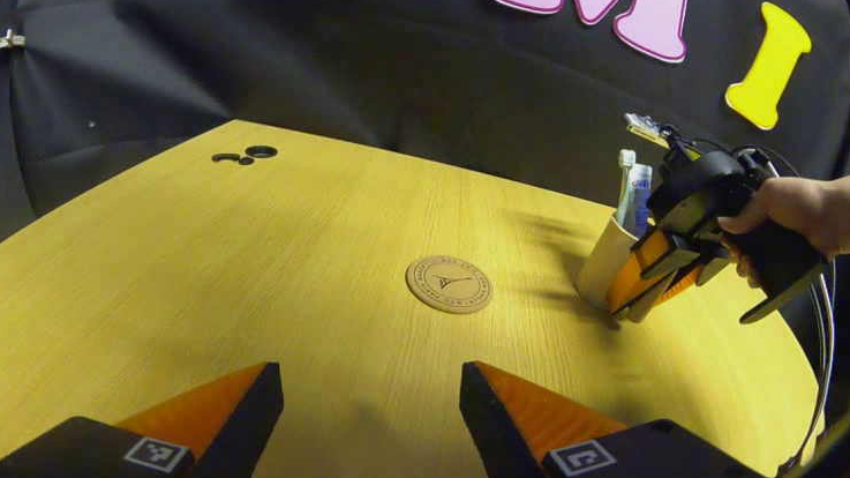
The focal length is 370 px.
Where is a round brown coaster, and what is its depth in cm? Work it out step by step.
Position in the image: (449, 285)
Opposite edges: (407, 271), (490, 298)
Size in pixels = sqrt((490 - 407)^2 + (298 - 271)^2) = 87 px
Actual size: about 8.4 cm
Depth = focal length * actual size / size in pixels = 370 * 8.4 / 87 = 35.7 cm
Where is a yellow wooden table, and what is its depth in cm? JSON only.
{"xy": [239, 269], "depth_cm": 30.6}
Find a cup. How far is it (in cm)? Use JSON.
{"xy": [600, 258], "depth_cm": 33.4}
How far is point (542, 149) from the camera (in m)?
0.57
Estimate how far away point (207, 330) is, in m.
0.24
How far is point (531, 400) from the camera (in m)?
0.11
